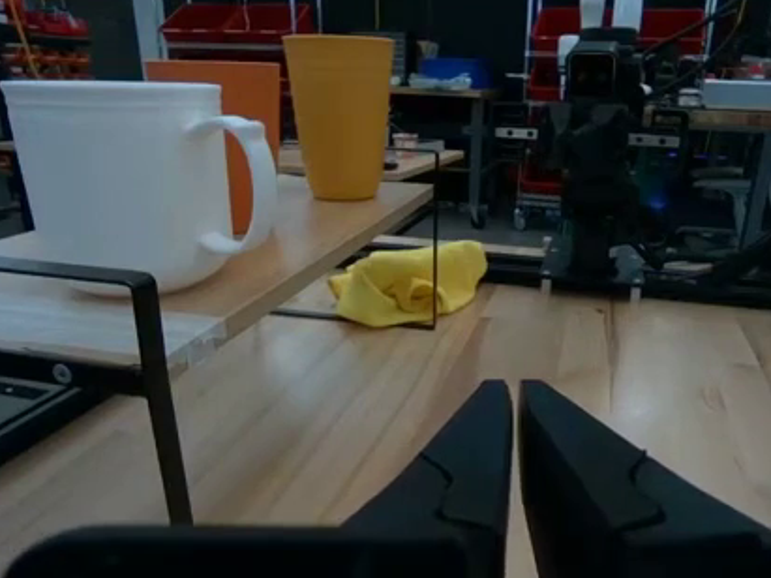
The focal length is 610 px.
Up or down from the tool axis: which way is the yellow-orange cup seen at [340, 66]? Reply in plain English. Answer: It's up in the gripper's frame.
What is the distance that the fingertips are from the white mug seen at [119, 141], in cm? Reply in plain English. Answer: Estimated at 21.9 centimeters.
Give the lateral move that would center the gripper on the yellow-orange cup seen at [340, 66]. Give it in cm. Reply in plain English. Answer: Should be 10.9 centimeters to the left.
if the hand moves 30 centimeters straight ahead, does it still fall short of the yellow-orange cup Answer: Yes
